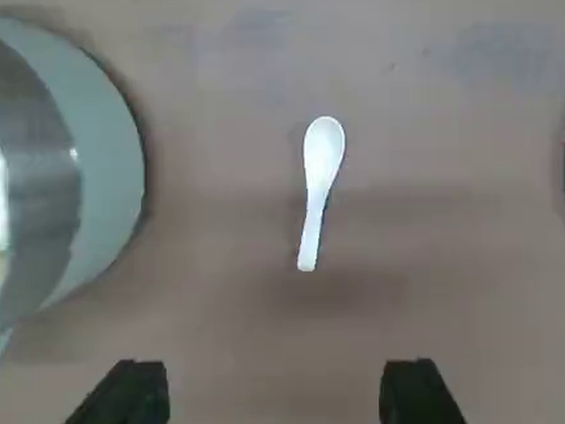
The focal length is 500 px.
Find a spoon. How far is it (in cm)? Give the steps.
Pixel: (317, 191)
Opposite edges: (319, 244), (325, 116)
Span in pixels = sqrt((325 - 319)^2 + (244 - 116)^2) = 128 px
Physical span: about 12.0 cm
Depth = focal length * physical span / span in pixels = 500 * 12.0 / 128 = 46.9 cm
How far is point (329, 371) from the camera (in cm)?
50.4
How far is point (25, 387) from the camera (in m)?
0.519
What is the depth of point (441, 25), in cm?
43.5
